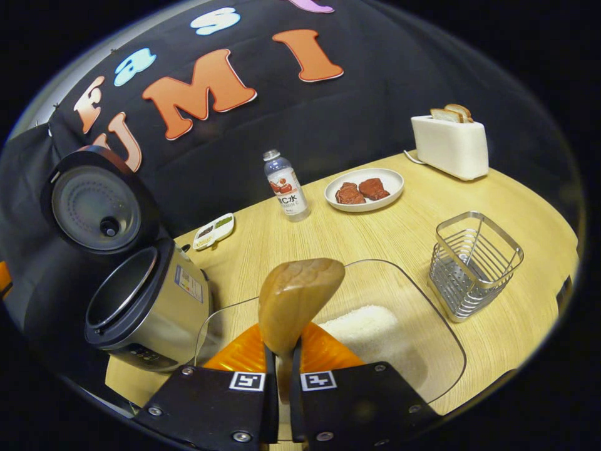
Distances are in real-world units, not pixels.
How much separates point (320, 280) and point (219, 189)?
2.221 feet

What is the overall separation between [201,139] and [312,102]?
0.380 meters

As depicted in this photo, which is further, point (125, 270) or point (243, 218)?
point (243, 218)

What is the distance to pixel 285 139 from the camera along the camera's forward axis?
0.582 m

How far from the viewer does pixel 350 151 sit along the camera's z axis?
2.021 feet

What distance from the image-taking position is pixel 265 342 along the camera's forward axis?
0.299 feet

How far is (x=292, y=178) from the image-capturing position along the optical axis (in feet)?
1.366

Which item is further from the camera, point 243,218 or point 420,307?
point 243,218

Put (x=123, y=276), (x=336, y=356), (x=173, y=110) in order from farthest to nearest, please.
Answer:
(x=173, y=110), (x=123, y=276), (x=336, y=356)

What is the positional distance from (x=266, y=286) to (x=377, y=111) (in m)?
0.696

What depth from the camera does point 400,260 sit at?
0.265 m

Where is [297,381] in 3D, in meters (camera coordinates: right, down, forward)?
(0.001, 0.077, 0.062)

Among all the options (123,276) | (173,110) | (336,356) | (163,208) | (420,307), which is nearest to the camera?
(336,356)

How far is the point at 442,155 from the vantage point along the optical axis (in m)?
0.372

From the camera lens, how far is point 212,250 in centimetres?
51.2

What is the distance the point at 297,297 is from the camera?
7.9cm

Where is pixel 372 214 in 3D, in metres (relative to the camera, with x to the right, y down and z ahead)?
(0.146, -0.025, 0.386)

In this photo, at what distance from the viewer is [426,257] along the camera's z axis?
24.9 centimetres

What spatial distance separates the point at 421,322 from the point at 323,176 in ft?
1.921

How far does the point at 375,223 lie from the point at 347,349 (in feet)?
1.003

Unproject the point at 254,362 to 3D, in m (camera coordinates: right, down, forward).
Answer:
(-0.021, 0.078, 0.077)

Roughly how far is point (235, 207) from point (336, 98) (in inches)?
22.24

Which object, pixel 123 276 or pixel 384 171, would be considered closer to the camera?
pixel 123 276
